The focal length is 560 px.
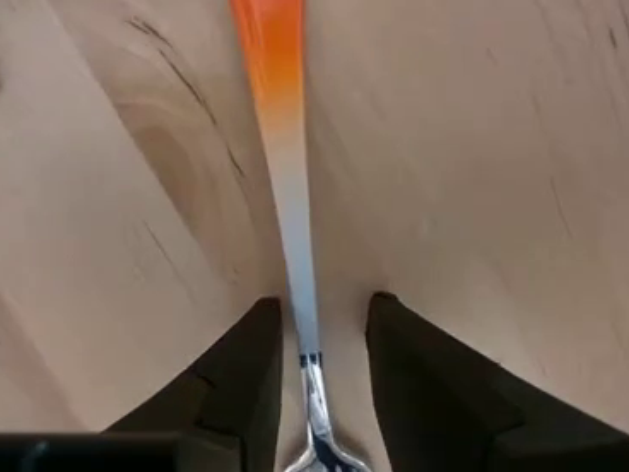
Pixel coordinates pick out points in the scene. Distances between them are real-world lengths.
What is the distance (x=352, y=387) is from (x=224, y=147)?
0.055 meters

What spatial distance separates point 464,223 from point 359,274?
22 millimetres

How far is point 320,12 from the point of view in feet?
0.303

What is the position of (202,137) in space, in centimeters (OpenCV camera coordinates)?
(-2.1, -1.8, 10.0)

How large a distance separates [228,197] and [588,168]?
6.5 cm

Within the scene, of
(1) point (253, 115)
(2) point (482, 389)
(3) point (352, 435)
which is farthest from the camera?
(3) point (352, 435)

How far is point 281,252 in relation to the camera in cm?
10.7

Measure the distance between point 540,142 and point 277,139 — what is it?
0.153 ft

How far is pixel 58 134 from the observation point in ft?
0.326

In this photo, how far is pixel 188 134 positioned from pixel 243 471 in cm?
6.2

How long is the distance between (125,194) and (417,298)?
0.060 metres

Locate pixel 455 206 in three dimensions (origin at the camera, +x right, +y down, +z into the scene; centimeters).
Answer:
(2.6, -0.6, 10.4)

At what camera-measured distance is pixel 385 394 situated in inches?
3.79

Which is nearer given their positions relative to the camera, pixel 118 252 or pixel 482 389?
pixel 482 389

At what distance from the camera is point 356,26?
93mm

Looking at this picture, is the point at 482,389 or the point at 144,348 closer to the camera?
the point at 482,389

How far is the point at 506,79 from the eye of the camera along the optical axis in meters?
0.097

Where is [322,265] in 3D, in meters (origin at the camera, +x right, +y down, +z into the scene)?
(0.001, 0.006, 0.107)

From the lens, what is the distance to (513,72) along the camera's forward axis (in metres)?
0.096

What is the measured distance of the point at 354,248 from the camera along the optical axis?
0.350 ft

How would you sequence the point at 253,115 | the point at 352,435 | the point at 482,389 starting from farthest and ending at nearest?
the point at 352,435 > the point at 253,115 > the point at 482,389

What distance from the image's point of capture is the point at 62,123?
3.88 inches
